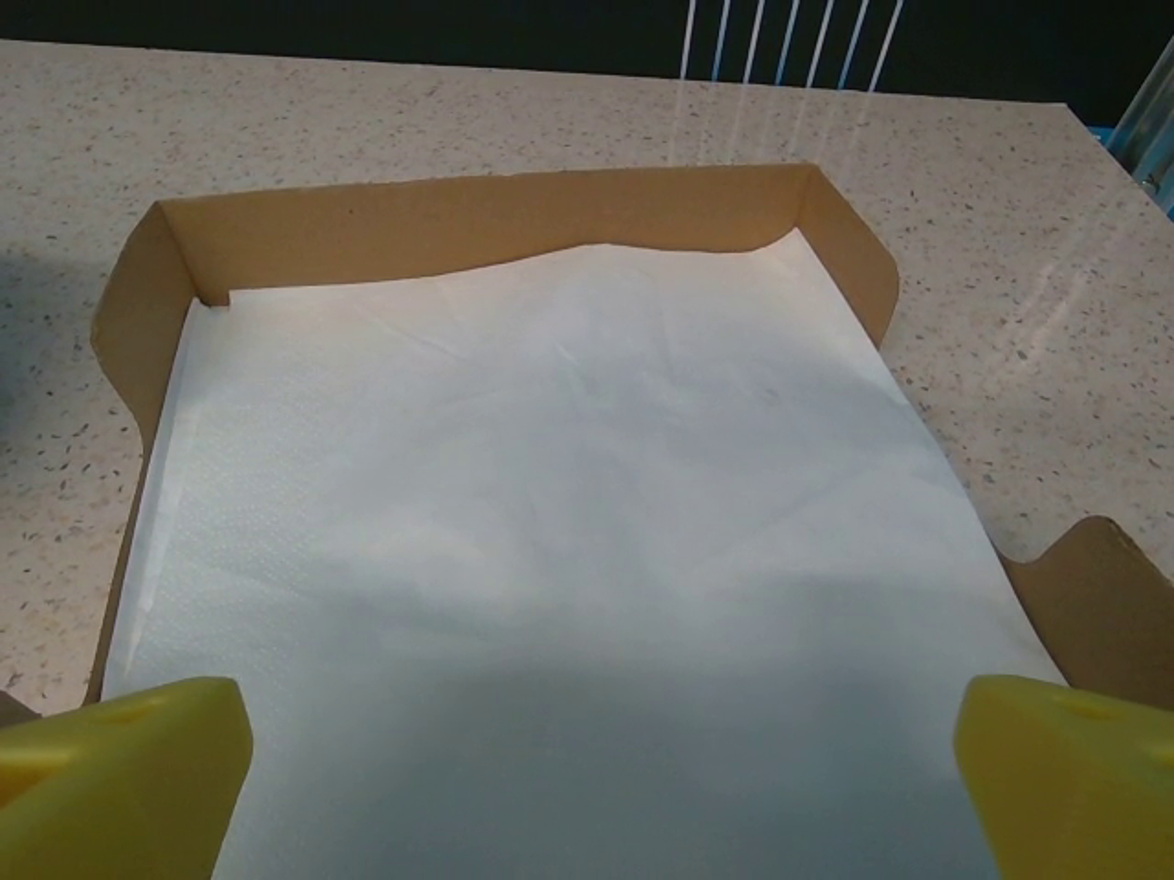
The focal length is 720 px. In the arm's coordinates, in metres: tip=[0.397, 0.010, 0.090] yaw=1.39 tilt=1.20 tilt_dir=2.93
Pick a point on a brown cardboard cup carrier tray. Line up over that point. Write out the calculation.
Brown cardboard cup carrier tray: at (1097, 604)
Where the gripper would land: (581, 824)
Gap right in the image ≈ 0.108 m
Gap up in the image ≈ 0.039 m
Image right, in the arm's axes = (cos(yaw), sin(yaw)) = (cos(1.39), sin(1.39)) = (0.180, 0.984)
Image up, in the arm's axes = (-sin(yaw), cos(yaw)) = (-0.984, 0.180)
Move = gap right × image right + gap up × image up = 0.108 × (0.180, 0.984) + 0.039 × (-0.984, 0.180) = (-0.019, 0.113) m
Goal = tip + move = (0.397, 0.010) + (-0.019, 0.113) = (0.378, 0.123) m
Distance to move = √((-0.019)² + 0.113²) = 0.115 m
Lined up already (within 0.02 m)? 0.115 ≥ 0.02, so no
